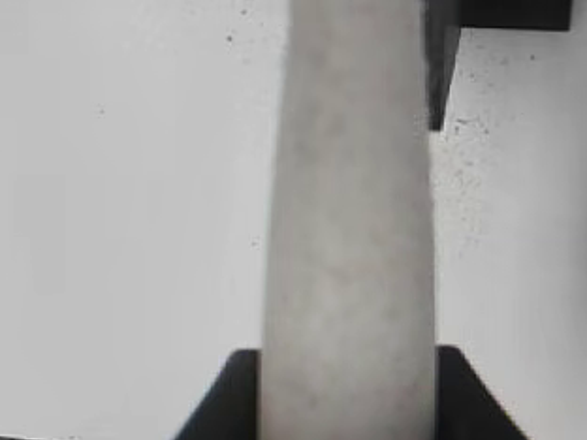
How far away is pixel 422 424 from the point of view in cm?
9.4

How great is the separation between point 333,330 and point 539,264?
20.2cm

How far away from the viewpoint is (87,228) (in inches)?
12.19

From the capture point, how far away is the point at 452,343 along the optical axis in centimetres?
29.8

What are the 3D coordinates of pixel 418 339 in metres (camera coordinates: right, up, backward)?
(0.013, -0.012, -0.095)

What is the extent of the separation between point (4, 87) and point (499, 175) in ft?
0.509

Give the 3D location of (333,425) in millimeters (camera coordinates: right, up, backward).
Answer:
(4, -20, -91)

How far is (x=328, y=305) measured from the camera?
0.092m

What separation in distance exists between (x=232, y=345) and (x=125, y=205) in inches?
2.33

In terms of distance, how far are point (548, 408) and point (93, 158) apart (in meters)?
0.169

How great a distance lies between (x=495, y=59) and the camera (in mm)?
260

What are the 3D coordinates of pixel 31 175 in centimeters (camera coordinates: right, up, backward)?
(-8.4, 1.4, -30.6)

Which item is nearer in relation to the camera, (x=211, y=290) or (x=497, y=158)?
(x=497, y=158)

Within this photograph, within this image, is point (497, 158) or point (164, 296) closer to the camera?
point (497, 158)

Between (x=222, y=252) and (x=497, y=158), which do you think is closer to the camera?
(x=497, y=158)

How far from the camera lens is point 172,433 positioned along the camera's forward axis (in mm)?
335

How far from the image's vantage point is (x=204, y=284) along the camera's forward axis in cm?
30.9

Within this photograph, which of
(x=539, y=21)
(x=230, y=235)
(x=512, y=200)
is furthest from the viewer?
(x=230, y=235)

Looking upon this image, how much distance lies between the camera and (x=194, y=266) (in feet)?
1.006

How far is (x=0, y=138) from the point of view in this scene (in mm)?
303

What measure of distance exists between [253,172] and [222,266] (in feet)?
0.116

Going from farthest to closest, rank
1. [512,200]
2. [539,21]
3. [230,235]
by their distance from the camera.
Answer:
[230,235]
[512,200]
[539,21]

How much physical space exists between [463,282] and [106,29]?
0.440 feet
